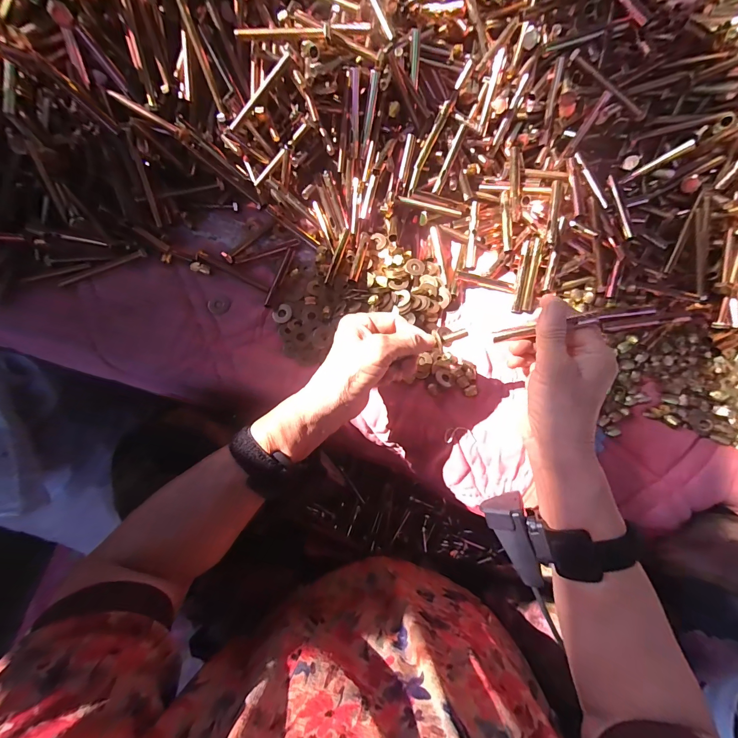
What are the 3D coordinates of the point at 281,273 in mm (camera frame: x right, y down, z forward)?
(-109, -118, 404)

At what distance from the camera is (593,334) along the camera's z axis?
0.878ft

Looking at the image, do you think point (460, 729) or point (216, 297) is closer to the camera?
point (460, 729)

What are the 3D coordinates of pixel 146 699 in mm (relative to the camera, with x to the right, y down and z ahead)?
(-129, 191, 188)

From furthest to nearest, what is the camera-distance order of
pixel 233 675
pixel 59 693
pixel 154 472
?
pixel 154 472, pixel 233 675, pixel 59 693

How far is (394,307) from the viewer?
1.250 ft

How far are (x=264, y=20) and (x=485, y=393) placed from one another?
1.598 ft

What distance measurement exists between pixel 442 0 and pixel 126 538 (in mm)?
661

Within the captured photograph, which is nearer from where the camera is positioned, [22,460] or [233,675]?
[233,675]

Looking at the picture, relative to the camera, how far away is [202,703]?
211mm

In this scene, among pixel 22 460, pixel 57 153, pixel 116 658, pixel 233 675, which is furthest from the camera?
pixel 22 460

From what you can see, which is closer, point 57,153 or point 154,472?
point 154,472

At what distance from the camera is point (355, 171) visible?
416mm

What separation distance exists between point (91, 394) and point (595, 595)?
700 mm

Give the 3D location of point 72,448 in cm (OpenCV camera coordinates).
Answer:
(-47.7, 12.8, 52.4)

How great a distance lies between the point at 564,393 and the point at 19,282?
56.0 centimetres

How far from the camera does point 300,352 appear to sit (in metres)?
0.378

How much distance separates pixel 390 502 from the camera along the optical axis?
633 mm

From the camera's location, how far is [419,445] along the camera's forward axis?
374 millimetres

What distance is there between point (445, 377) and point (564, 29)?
0.421 m

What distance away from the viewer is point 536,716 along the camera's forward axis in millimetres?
235

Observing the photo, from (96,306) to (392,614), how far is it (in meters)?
0.455

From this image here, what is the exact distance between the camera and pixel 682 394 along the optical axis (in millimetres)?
376
